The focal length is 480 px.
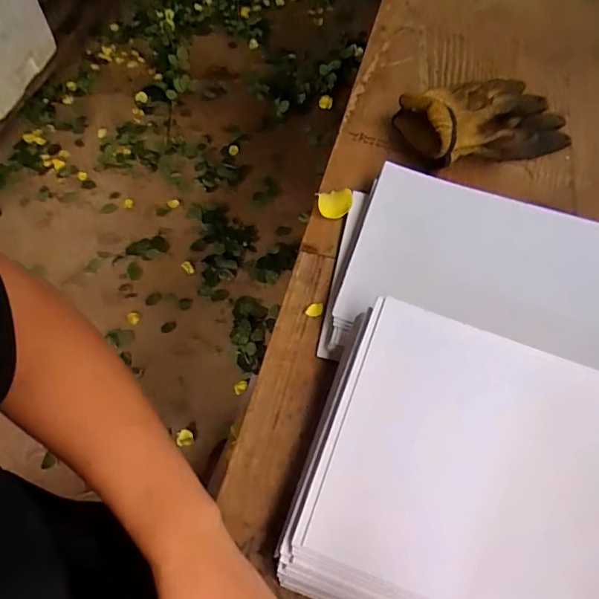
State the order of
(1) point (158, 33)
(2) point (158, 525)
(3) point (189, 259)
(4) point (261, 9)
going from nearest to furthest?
1. (2) point (158, 525)
2. (3) point (189, 259)
3. (4) point (261, 9)
4. (1) point (158, 33)

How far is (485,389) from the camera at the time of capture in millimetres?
435

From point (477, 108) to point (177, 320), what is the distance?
1.102 m

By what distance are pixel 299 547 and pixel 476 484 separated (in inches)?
7.52

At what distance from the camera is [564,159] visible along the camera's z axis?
0.589 metres

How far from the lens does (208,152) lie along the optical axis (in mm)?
1781

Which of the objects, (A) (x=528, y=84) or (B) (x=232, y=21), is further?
(B) (x=232, y=21)

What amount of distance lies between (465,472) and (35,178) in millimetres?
1922

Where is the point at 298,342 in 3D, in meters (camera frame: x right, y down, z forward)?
(-0.001, 0.041, 0.460)

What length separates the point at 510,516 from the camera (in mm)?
436

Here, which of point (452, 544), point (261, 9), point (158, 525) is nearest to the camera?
point (158, 525)

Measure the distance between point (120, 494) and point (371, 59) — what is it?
0.626 metres

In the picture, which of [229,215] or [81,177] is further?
[81,177]

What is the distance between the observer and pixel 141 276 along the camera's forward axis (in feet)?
5.136

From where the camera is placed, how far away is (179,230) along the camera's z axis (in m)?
1.601

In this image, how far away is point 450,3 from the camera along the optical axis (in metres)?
0.744

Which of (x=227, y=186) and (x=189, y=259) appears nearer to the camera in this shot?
(x=189, y=259)

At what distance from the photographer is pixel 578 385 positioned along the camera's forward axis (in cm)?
42.1

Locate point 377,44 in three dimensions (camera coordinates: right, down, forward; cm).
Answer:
(11.2, -36.5, 68.9)

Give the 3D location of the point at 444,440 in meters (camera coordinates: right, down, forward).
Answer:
(0.134, 0.130, 0.445)

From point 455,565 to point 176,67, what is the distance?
2154 mm

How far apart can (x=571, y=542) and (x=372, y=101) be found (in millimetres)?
534

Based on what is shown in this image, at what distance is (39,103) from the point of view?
6.847 ft
